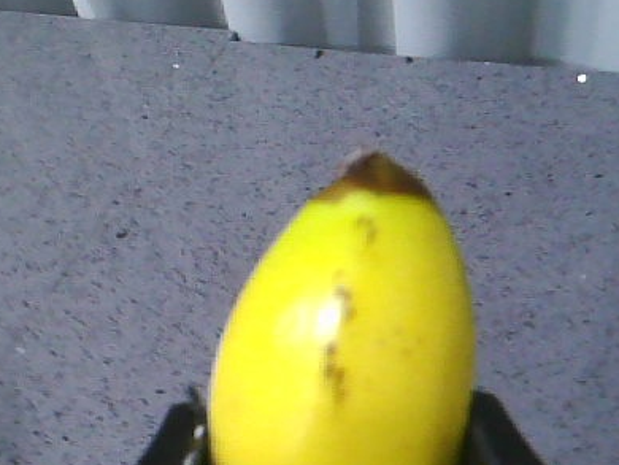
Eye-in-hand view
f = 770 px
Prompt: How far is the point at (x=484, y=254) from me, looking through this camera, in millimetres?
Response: 400 mm.

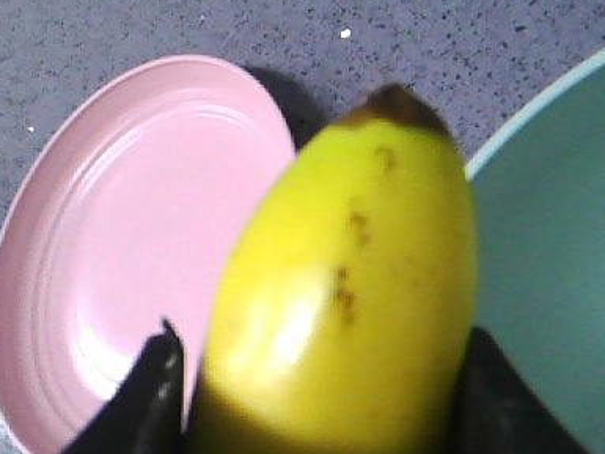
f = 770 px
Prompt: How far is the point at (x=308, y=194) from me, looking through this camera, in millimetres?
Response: 95 mm.

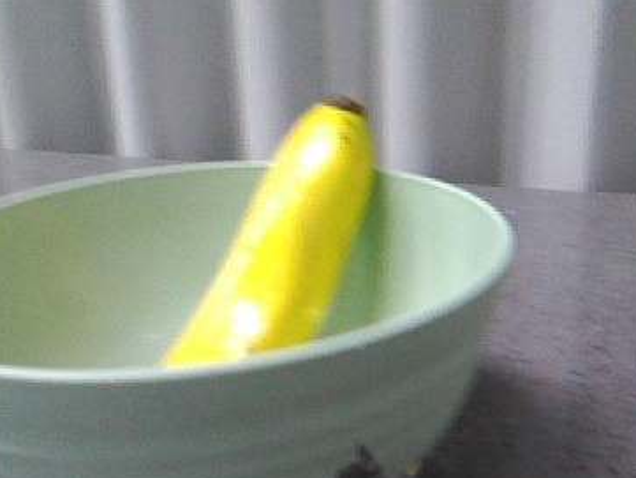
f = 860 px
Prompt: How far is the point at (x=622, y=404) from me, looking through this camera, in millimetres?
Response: 348 mm.

